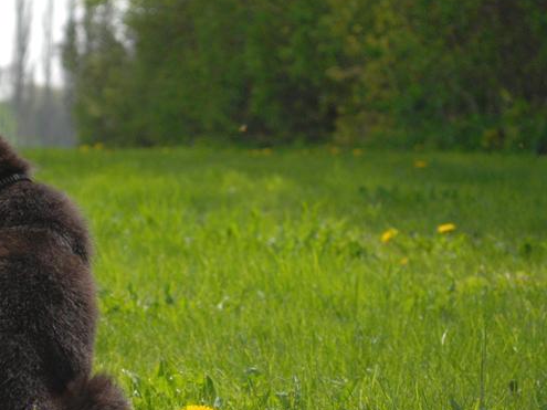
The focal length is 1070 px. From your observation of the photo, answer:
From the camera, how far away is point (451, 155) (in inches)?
504

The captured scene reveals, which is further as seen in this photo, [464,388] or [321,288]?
[321,288]

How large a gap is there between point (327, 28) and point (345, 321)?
13569mm

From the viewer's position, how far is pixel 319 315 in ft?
15.3

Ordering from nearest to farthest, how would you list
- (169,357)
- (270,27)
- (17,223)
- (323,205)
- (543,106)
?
(17,223) < (169,357) < (323,205) < (543,106) < (270,27)

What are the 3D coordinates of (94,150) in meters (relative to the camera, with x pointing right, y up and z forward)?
(-2.78, 0.84, 16.48)

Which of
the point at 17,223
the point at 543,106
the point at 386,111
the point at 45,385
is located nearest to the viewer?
the point at 45,385

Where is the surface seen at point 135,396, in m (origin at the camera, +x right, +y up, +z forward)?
(-0.45, -0.62, 3.42)

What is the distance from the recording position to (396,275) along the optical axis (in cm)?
539

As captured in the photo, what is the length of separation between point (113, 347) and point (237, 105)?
1751 cm

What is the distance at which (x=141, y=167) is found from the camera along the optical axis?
11.9 meters

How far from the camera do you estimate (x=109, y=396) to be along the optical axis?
2.73 meters

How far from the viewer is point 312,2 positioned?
18.4 meters

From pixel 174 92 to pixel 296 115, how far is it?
4.82 m

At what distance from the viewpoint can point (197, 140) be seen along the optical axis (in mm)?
22511

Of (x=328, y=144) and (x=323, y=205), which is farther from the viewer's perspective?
(x=328, y=144)

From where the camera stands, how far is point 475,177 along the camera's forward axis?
984 cm

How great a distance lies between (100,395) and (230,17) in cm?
1879

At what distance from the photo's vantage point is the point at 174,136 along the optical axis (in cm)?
2440

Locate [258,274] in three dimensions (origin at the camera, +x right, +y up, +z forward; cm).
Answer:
(-8, -35, 544)

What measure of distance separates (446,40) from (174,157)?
3859 millimetres

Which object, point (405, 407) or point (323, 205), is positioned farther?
point (323, 205)

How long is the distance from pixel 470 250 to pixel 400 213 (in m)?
1.54
